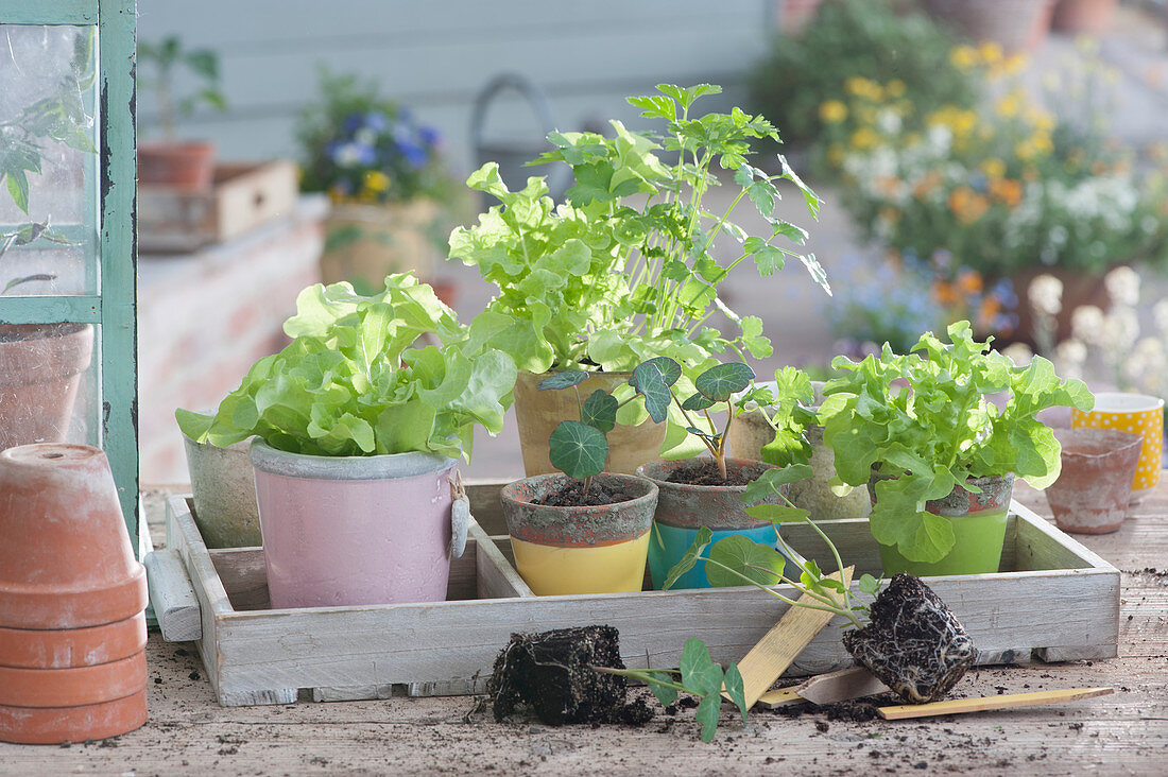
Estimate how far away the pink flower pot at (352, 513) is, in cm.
265.8
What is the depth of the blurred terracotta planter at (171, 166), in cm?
670.9
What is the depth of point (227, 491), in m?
2.831
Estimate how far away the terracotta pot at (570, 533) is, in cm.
269.2
